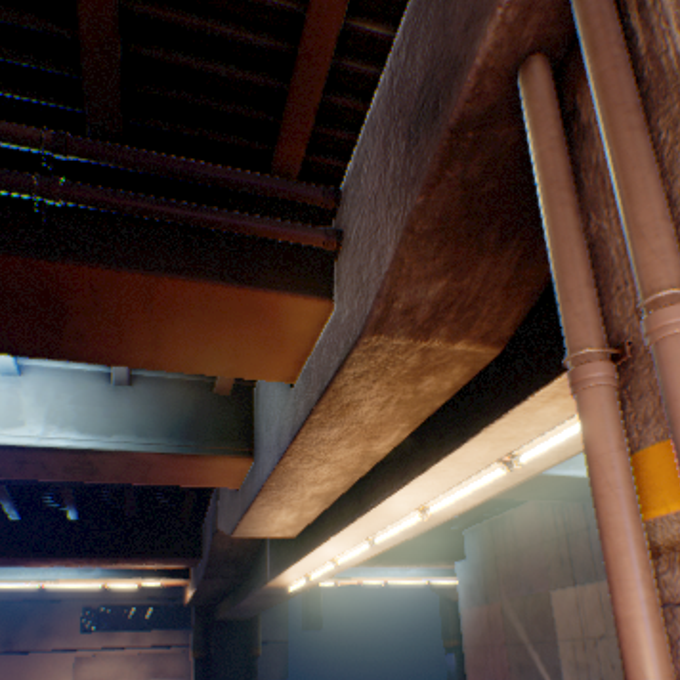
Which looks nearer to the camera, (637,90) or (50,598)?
(637,90)

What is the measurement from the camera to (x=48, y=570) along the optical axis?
23.7 meters

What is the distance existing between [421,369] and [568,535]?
45.8 ft

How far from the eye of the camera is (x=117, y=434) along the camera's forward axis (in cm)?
1074

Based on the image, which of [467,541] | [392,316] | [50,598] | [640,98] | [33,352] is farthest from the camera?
[50,598]

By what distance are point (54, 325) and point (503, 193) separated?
4.99 m

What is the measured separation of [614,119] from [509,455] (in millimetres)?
4511

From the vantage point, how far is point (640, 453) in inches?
113

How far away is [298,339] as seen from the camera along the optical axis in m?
7.40

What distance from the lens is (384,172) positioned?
555 cm

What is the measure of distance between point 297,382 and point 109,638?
36.5 m

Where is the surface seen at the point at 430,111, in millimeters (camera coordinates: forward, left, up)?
(4680, -664, 1574)

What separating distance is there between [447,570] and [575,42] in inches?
1099

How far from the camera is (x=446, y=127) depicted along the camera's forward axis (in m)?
4.37

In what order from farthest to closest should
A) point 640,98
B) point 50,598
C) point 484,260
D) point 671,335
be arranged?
point 50,598 → point 484,260 → point 640,98 → point 671,335

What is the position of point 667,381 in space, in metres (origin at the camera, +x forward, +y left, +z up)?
(2.48, -1.36, -0.18)

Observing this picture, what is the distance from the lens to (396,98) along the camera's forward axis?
5487 millimetres

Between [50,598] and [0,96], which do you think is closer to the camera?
[0,96]

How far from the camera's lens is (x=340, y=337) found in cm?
631

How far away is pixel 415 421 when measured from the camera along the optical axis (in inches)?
298

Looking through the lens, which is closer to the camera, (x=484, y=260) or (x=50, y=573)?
(x=484, y=260)

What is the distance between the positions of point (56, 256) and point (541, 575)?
17.5 metres

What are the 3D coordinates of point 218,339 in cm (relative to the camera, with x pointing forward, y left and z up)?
(734, 141, -5)
